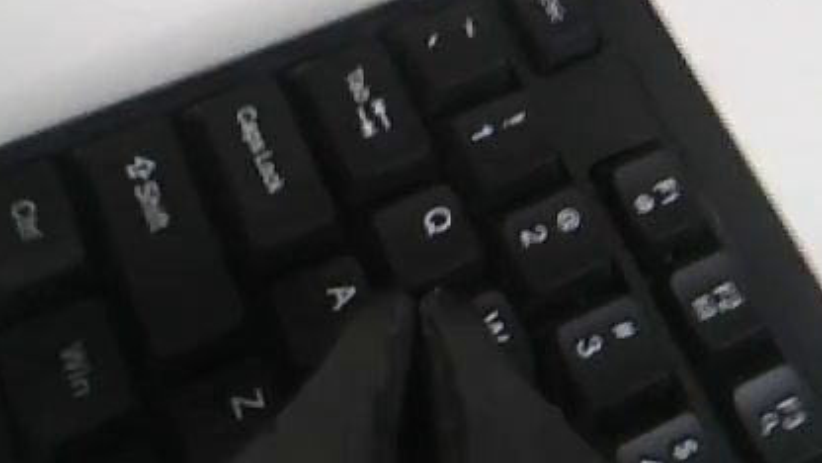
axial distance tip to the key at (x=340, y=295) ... 3.3cm.
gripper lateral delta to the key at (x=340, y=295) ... 1.1cm to the left.
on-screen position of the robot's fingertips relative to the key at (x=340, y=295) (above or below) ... Below.
